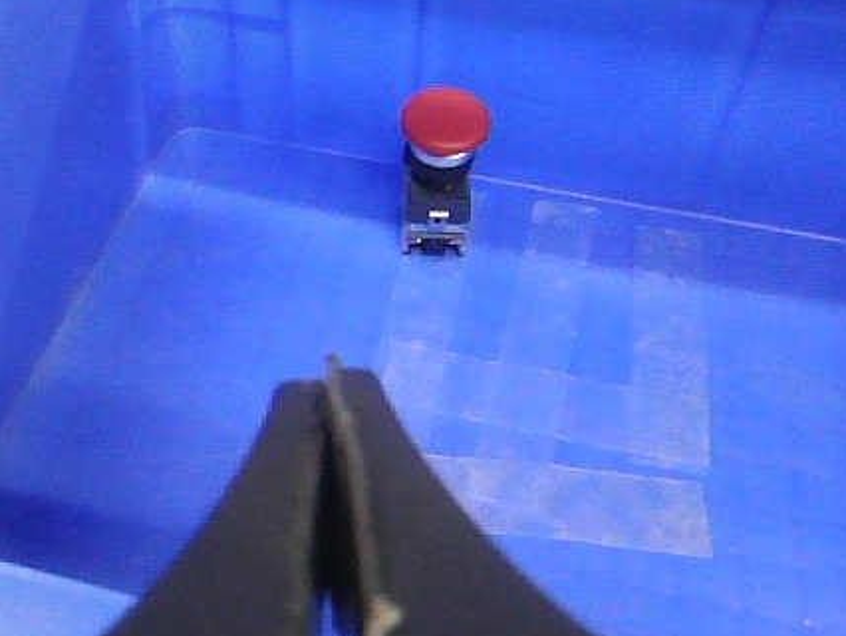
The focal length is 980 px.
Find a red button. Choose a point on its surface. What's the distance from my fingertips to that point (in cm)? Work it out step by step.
Where the fingertips would meet: at (334, 450), depth ≈ 11.7 cm
Red button: at (445, 120), depth ≈ 41.8 cm
Ahead = object depth - fingertip depth = 41.8 - 11.7 = 30.1 cm
Right of the fingertips ≈ 5.5 cm
Down from the fingertips ≈ -5.8 cm
Distance = √(ahead² + right² + down²) = √(30.1² + 5.5² + (-5.8)²) = 31.1 cm
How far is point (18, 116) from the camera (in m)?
0.37
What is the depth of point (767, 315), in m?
0.44
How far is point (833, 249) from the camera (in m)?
0.46
